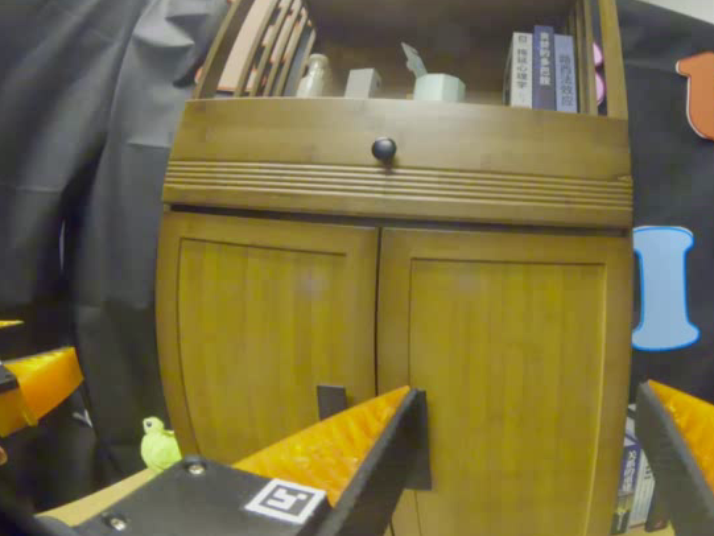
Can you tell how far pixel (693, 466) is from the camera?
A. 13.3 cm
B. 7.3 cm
B
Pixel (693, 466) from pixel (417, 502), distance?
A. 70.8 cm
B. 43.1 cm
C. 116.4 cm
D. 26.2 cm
B
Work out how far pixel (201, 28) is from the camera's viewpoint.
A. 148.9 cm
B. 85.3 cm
B
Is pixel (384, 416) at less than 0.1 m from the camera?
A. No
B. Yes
A
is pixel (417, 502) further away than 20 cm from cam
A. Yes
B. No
A
